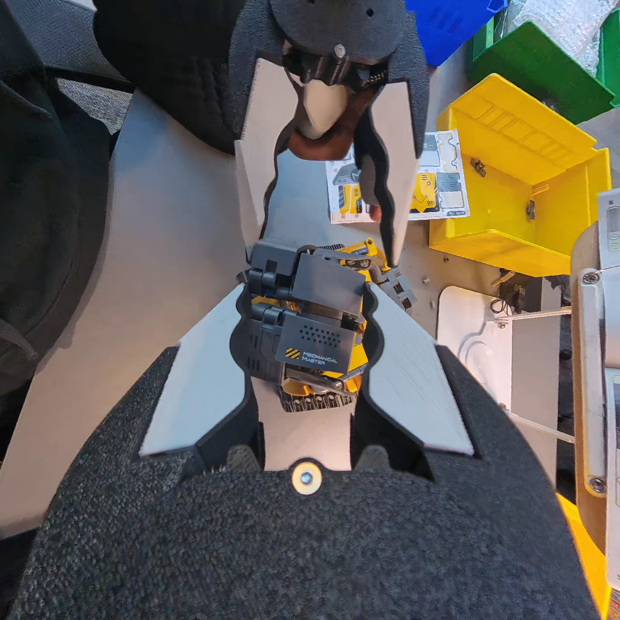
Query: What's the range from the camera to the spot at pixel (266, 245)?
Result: about 0.138 m
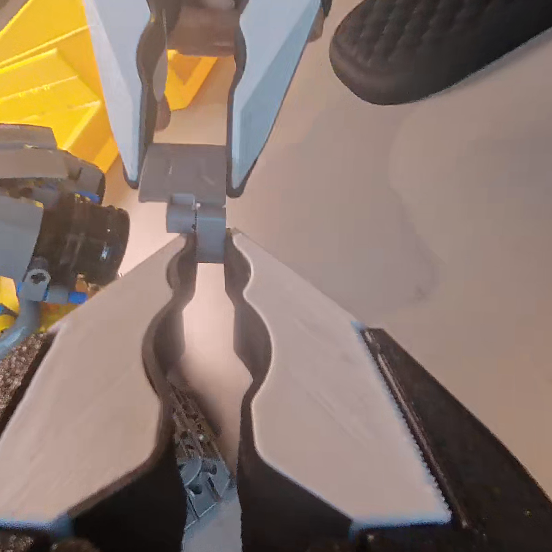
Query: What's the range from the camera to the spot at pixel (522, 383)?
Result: about 0.199 m
